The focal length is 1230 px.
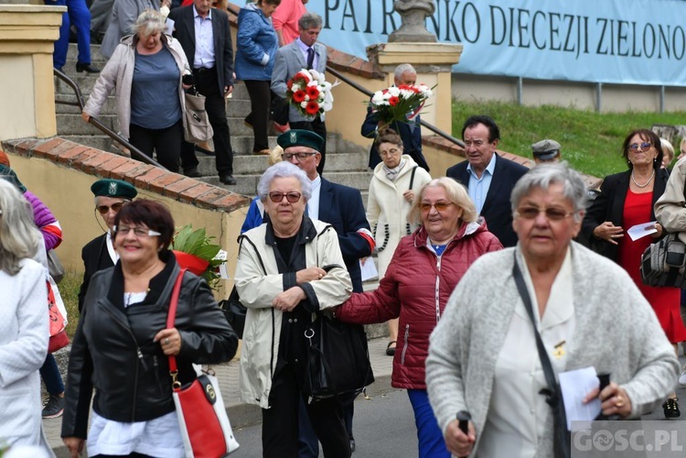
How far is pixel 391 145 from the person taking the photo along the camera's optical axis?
10523 mm

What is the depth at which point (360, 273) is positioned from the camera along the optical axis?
311 inches

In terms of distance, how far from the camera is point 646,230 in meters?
8.91

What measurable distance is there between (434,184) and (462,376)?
7.22ft

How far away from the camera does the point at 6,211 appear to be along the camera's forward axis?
5.44 m

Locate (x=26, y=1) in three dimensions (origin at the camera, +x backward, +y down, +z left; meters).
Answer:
(-14.38, -2.66, 3.70)

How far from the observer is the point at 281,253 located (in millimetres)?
6652

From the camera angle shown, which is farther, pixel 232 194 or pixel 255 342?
pixel 232 194

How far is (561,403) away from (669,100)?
2301 cm

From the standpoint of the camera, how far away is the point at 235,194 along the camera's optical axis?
1051 cm

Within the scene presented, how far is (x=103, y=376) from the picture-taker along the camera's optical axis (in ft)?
16.6

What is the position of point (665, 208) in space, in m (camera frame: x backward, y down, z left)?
(-8.45, -0.14, -2.22)

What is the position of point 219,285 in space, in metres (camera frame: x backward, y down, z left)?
(-10.12, 0.46, 1.01)

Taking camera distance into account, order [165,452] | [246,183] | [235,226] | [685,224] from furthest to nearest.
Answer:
[246,183]
[235,226]
[685,224]
[165,452]

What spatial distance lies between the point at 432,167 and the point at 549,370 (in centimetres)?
1114

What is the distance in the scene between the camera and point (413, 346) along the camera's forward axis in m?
6.25

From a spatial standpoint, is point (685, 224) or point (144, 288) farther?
point (685, 224)

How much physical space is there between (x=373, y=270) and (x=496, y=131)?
1.41m

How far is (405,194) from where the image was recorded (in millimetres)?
10445

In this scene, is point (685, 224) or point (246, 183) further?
point (246, 183)

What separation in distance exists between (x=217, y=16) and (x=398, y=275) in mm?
7089

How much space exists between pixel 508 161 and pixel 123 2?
19.1 feet

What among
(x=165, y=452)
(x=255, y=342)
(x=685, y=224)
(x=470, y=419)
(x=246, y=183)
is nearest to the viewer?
(x=470, y=419)
